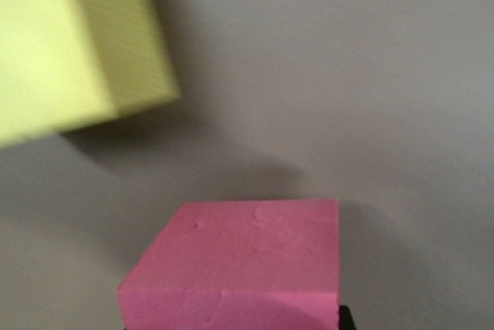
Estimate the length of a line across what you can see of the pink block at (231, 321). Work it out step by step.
True size ~ 5.8 cm
Edge pixels: (124, 321), (338, 321)
Size in the image = 338 - 124 = 214 px
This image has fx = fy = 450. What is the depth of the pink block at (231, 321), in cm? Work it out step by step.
Distance = focal length * true size / size in the image = 450 * 5.8 / 214 = 12.2 cm
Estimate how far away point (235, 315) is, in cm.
11.5
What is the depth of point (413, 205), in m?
0.19
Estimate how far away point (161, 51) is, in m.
0.19
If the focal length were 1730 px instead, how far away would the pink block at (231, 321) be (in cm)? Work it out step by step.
Distance = focal length * true size / size in the image = 1730 * 5.8 / 214 = 46.9 cm
